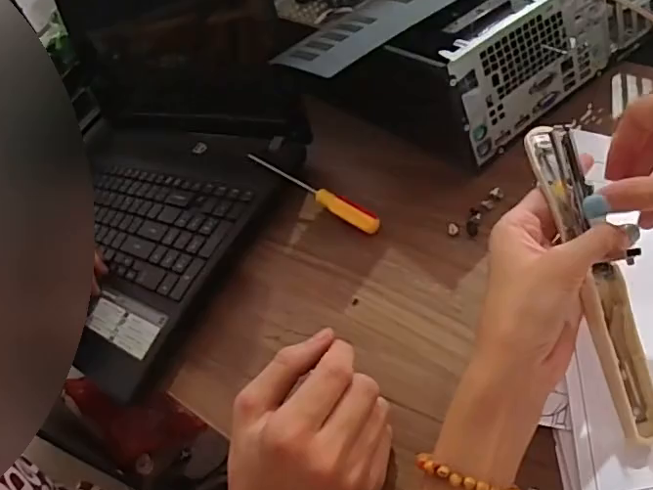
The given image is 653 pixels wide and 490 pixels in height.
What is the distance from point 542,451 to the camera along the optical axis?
28.9cm

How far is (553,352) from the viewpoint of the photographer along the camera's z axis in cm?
25.8

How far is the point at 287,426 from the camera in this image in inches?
11.19

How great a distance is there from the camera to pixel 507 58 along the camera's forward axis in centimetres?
39.9

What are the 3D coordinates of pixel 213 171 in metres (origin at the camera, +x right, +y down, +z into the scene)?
(-0.108, -0.070, 0.560)

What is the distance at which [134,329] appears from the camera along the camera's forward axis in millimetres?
468

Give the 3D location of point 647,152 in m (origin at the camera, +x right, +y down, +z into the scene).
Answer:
(0.153, -0.051, 0.267)

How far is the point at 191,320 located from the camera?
0.47m

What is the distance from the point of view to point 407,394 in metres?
0.35

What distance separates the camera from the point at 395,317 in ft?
1.28

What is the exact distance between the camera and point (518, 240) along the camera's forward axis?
0.922 ft

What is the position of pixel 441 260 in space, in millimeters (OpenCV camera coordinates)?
(78, 10, 402)
